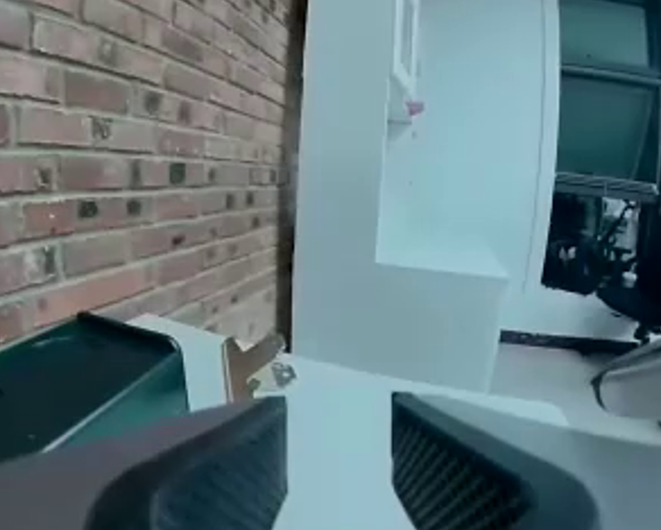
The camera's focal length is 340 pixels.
How far away does point (406, 420) sit from the point where this was shot? A rough figure will do. Don't use digits. Answer: four inches
Which of the two, point (512, 168) or point (277, 141), is further from the camera? Answer: point (512, 168)
I want to know how far point (406, 420) is from point (395, 116). A rough figure will do. Don't use digits. Answer: fifty-seven inches
the depth at point (419, 268)? A rough figure will do. Don't use digits. Answer: thirty-five inches
Out of point (37, 315) and point (44, 87), which is closer in? Answer: point (44, 87)
How far is point (395, 116) from me, looking through this camera? A rough figure will do. Don't use digits. Answer: fifty-three inches
How far is point (277, 141) away from point (37, 315)? A rough figure will do. Don't use digits. Answer: twenty-nine inches
